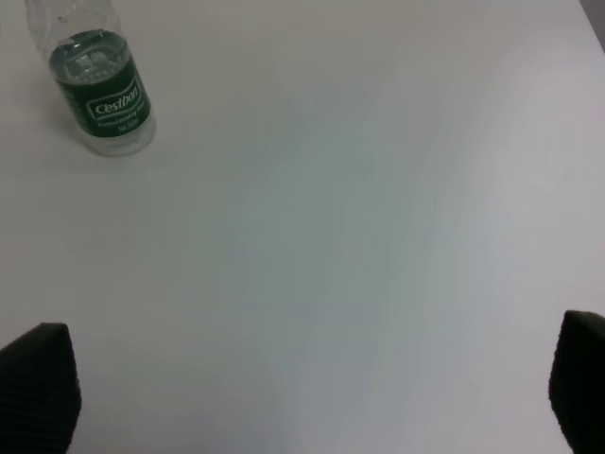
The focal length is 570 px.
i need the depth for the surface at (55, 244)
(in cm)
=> 39.4 centimeters
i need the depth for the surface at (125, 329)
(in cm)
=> 35.3 centimeters
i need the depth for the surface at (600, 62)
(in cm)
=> 48.5 centimeters
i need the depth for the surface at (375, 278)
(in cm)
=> 36.8 centimeters
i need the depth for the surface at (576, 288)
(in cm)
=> 35.7 centimeters
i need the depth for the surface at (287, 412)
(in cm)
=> 31.8 centimeters
